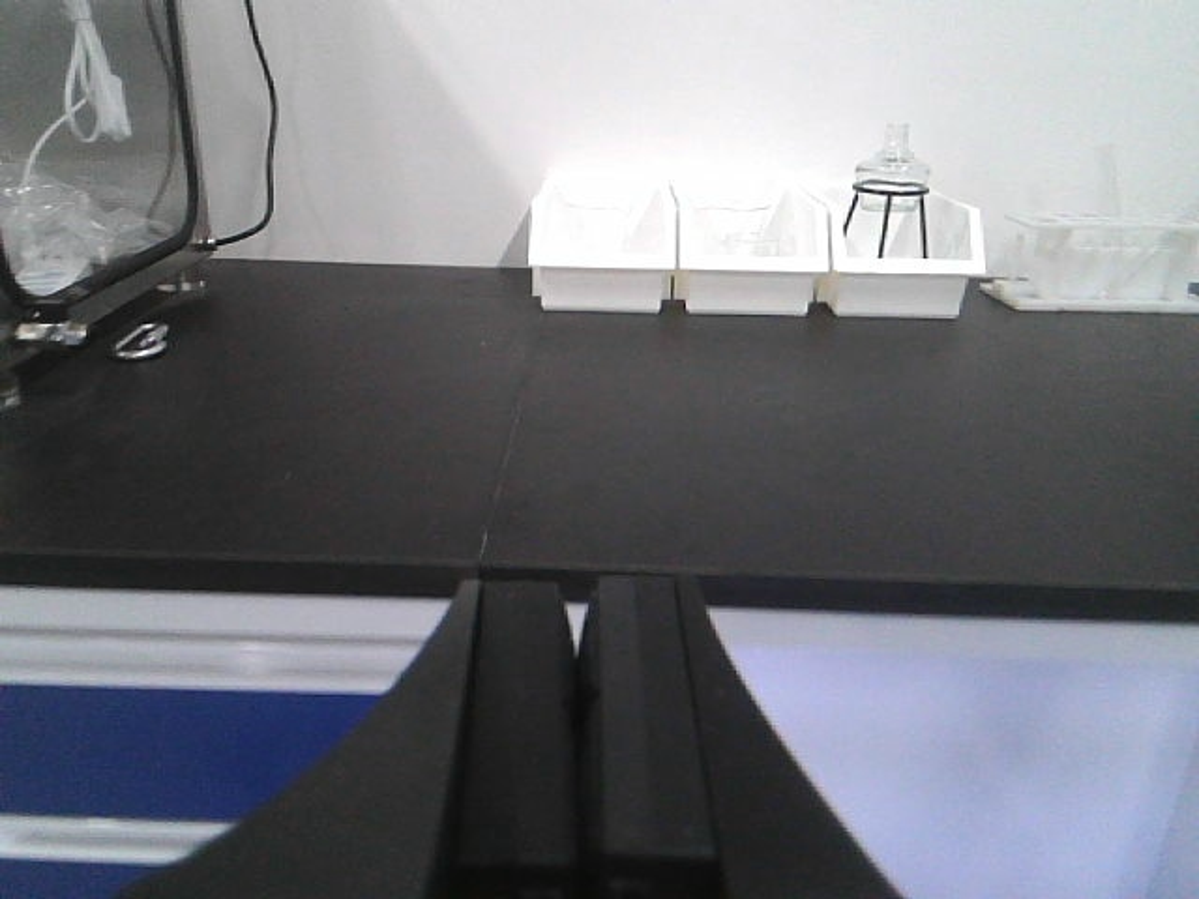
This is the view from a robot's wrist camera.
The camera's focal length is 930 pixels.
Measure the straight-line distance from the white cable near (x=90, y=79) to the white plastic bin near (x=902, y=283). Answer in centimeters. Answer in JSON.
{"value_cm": 80.1}
